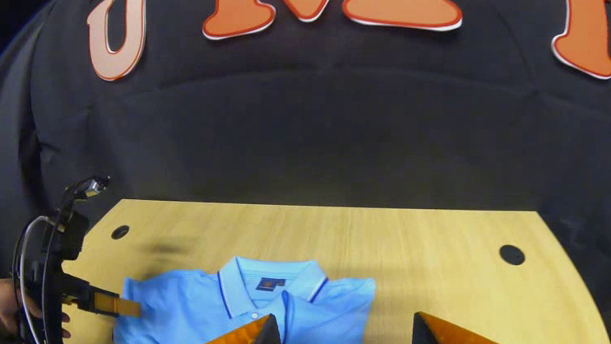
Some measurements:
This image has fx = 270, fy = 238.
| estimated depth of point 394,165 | 433 millimeters |
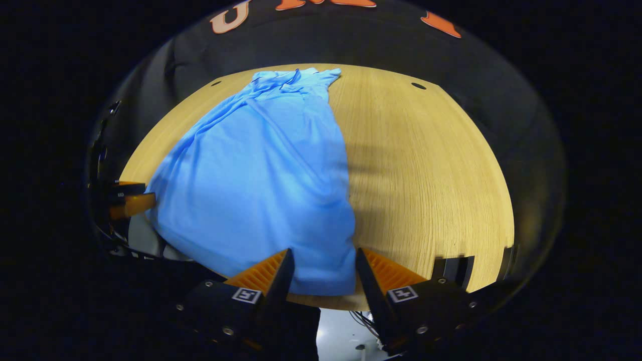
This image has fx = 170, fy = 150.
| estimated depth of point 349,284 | 115 millimeters |
